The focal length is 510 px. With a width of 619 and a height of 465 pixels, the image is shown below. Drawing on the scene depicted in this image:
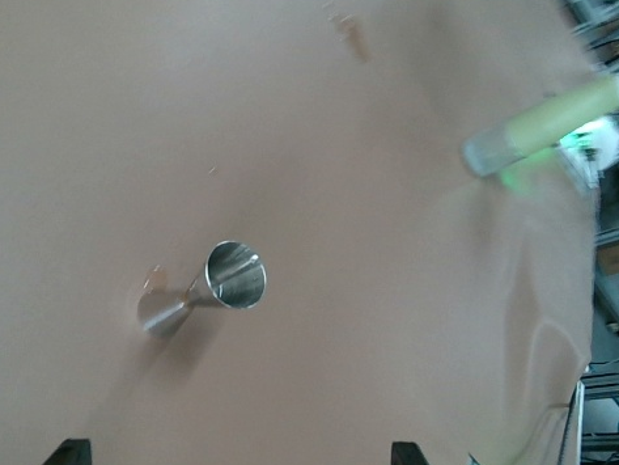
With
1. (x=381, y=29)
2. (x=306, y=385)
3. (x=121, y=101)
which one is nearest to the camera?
(x=121, y=101)

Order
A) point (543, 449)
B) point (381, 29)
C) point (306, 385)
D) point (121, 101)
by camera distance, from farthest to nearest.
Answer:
point (381, 29) → point (543, 449) → point (306, 385) → point (121, 101)

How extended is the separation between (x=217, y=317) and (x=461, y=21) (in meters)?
0.913

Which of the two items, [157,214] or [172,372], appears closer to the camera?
[172,372]

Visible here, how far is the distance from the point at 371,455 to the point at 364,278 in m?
0.197

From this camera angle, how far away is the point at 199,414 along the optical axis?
1.331 feet

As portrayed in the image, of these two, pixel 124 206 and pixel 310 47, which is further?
pixel 310 47

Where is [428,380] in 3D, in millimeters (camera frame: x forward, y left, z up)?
(625, -146, -182)

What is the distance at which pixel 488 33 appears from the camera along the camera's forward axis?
1.182 metres

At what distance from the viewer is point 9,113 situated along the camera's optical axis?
1.257 ft

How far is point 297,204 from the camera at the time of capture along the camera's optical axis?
1.871 feet

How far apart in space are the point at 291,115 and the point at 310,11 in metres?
0.199

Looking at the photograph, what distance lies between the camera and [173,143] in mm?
482

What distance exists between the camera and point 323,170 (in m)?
0.622

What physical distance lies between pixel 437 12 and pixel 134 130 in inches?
30.44

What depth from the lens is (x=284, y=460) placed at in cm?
44.6

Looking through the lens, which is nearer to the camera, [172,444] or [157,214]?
[172,444]

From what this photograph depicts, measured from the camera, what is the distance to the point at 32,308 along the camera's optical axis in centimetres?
34.6

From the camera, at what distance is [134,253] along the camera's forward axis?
1.363ft

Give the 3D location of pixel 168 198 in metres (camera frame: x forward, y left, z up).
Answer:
(0.456, 0.129, 0.031)

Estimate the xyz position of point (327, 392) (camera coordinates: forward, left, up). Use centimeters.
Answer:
(50.8, -1.8, -16.2)

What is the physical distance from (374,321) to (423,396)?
0.364ft

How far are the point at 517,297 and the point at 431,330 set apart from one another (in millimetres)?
269
